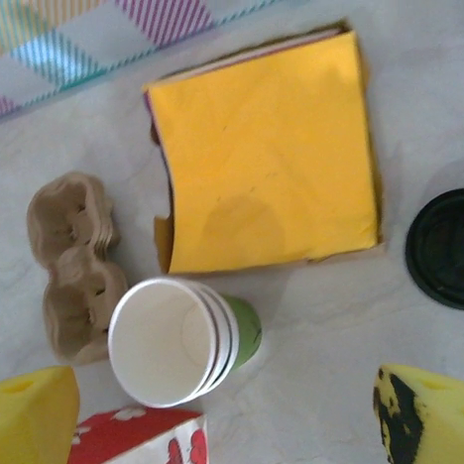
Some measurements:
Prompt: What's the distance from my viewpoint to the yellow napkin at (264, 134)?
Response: 0.376 m

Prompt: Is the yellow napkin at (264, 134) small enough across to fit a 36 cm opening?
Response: yes

